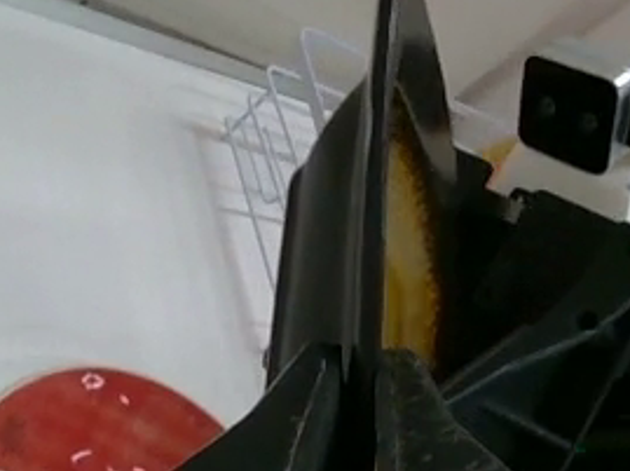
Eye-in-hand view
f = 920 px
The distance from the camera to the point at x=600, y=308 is 27.1 cm.
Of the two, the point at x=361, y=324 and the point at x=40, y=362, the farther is the point at x=40, y=362.
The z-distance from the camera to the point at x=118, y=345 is 53.5 cm.
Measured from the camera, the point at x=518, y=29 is 93.6 cm away.
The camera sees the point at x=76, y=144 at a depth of 58.5 cm.
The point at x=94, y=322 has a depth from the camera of 53.0 cm.
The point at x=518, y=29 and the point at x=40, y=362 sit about 63.4 cm from each other.
